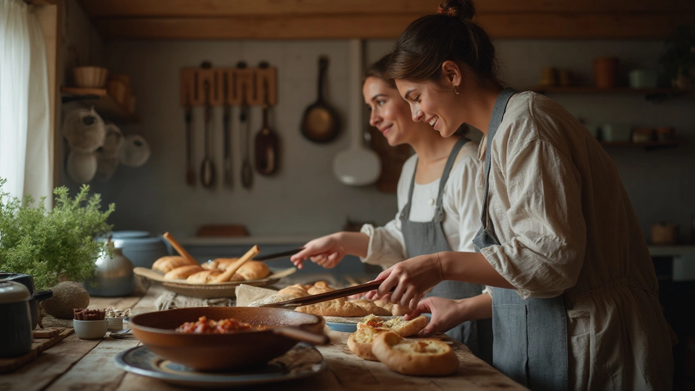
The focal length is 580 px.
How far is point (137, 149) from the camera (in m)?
4.371
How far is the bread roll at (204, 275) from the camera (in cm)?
208.4
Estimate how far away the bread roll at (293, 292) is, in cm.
175.6
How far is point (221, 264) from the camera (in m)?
2.367
